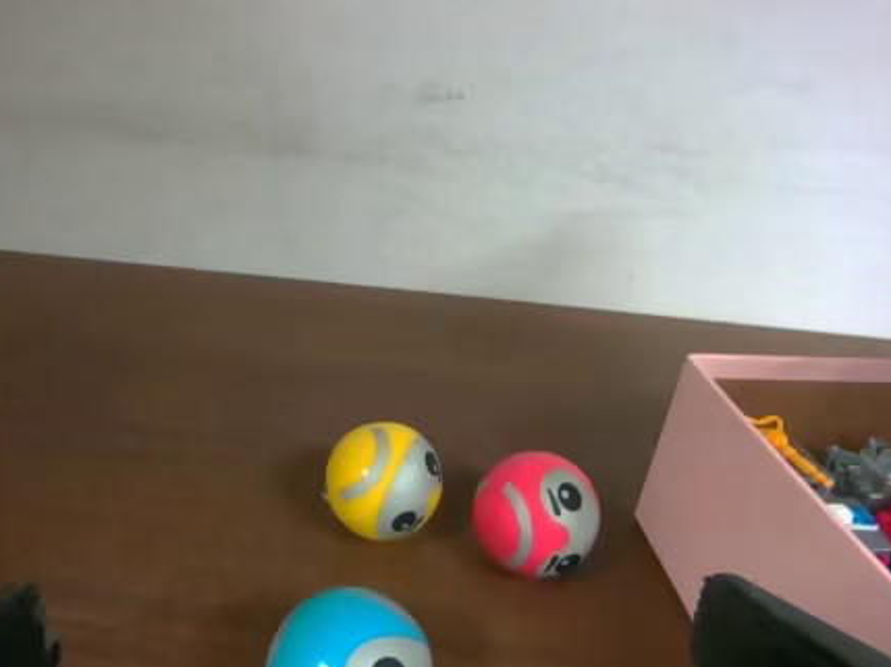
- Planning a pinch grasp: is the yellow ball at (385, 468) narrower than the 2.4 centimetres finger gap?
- no
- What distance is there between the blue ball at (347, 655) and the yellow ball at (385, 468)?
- 11.1 centimetres
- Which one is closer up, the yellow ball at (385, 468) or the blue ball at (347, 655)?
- the blue ball
